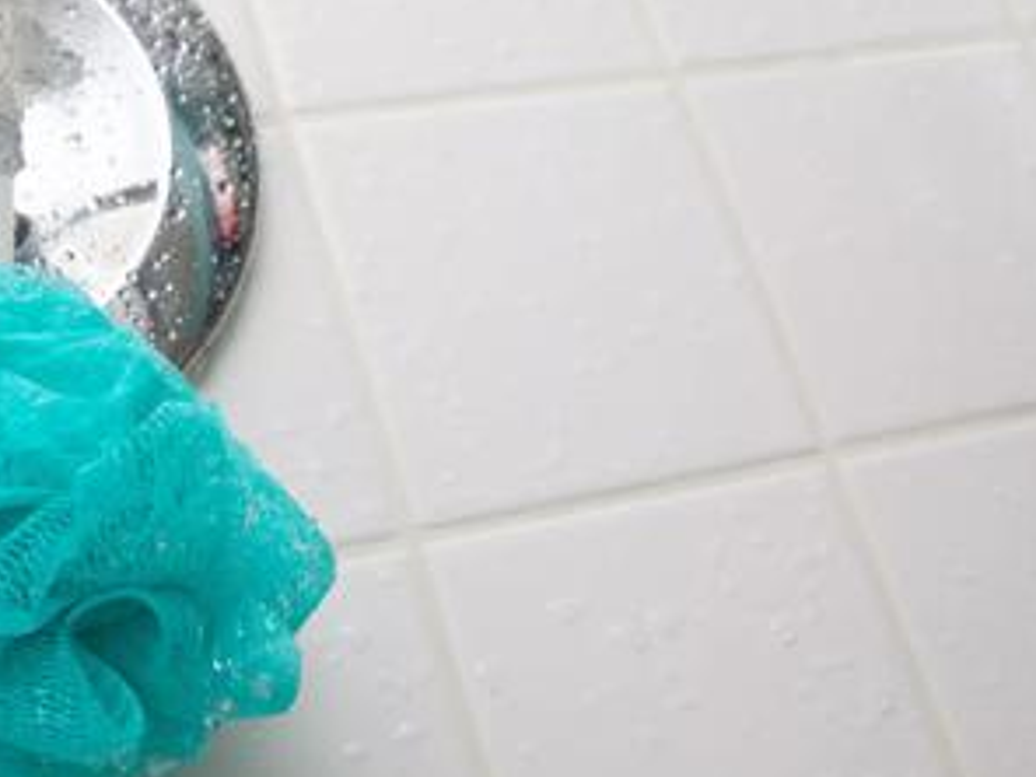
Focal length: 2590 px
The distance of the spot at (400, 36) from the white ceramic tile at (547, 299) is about 8 centimetres.
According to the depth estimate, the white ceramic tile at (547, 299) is 63 centimetres from the camera.
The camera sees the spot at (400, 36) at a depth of 65 centimetres.
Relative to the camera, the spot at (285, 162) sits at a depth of 63 centimetres.
